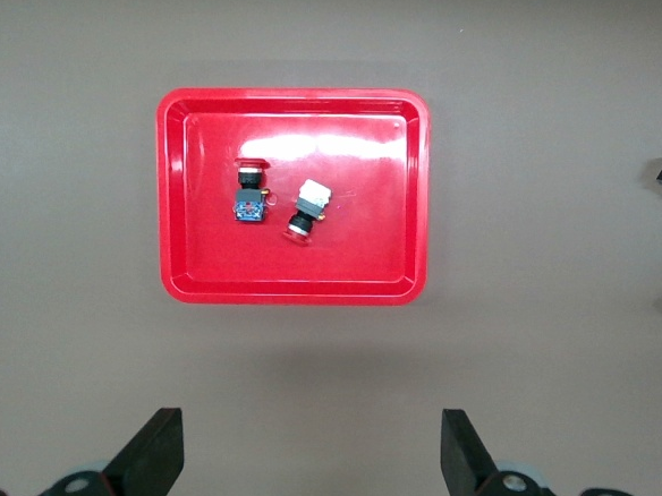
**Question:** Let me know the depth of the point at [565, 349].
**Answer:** 57.8 cm

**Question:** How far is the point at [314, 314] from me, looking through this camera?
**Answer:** 58.4 cm

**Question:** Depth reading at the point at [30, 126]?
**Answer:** 57.2 cm

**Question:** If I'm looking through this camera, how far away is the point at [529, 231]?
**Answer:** 56.6 cm

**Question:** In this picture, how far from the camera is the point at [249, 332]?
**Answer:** 58.9 cm

